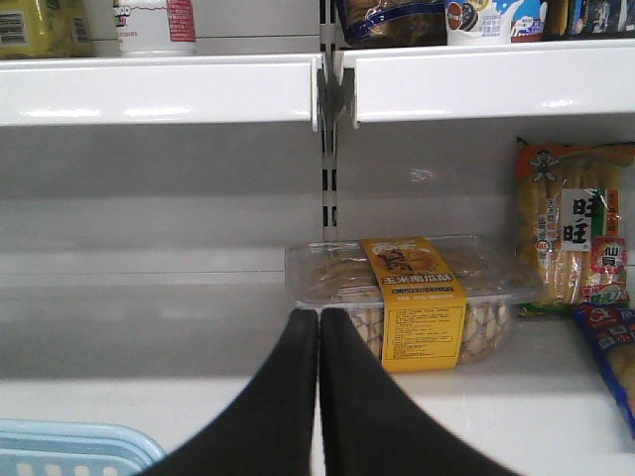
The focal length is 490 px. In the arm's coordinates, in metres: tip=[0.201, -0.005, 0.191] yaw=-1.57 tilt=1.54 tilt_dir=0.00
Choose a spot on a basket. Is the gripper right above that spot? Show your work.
Basket: pixel (69, 444)
Spot straight below the gripper: below the picture
Error right in the picture ≈ -0.145 m
Error up in the picture ≈ 0.114 m
Picture right, in the arm's axes = (cos(yaw), sin(yaw)) = (cos(-1.57), sin(-1.57)) = (0.001, -1.000)
Picture up, in the arm's axes = (-sin(yaw), cos(yaw)) = (1.000, 0.001)
Move = error right · picture right + error up · picture up = -0.145 · (0.001, -1.000) + 0.114 · (1.000, 0.001) = (0.114, 0.145) m
Goal = tip + move = (0.201, -0.005) + (0.114, 0.145) = (0.315, 0.140) m
Length of the move = √(0.114² + 0.145²) = 0.184 m
Lined up (within 0.02 m)? 0.184 ≥ 0.02, so no
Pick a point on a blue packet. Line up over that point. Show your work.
Blue packet: pixel (610, 351)
Spot straight below the gripper: below the picture
Error right in the picture ≈ 0.268 m
Error up in the picture ≈ 0.272 m
Picture right, in the arm's axes = (cos(yaw), sin(yaw)) = (cos(-1.57), sin(-1.57)) = (0.001, -1.000)
Picture up, in the arm's axes = (-sin(yaw), cos(yaw)) = (1.000, 0.001)
Move = error right · picture right + error up · picture up = 0.268 · (0.001, -1.000) + 0.272 · (1.000, 0.001) = (0.272, -0.268) m
Goal = tip + move = (0.201, -0.005) + (0.272, -0.268) = (0.473, -0.273) m
Length of the move = √(0.272² + (-0.268)²) = 0.382 m
Already lined up (within 0.02 m)? 0.382 ≥ 0.02, so no
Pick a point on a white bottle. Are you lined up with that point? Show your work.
White bottle: pixel (154, 24)
Spot straight below the gripper: below the picture
Error right in the picture ≈ -0.101 m
Error up in the picture ≈ 0.247 m
Picture right, in the arm's axes = (cos(yaw), sin(yaw)) = (cos(-1.57), sin(-1.57)) = (0.001, -1.000)
Picture up, in the arm's axes = (-sin(yaw), cos(yaw)) = (1.000, 0.001)
Move = error right · picture right + error up · picture up = -0.101 · (0.001, -1.000) + 0.247 · (1.000, 0.001) = (0.247, 0.101) m
Goal = tip + move = (0.201, -0.005) + (0.247, 0.101) = (0.448, 0.096) m
Length of the move = √(0.247² + 0.101²) = 0.267 m
Lined up (within 0.02 m)? 0.267 ≥ 0.02, so no
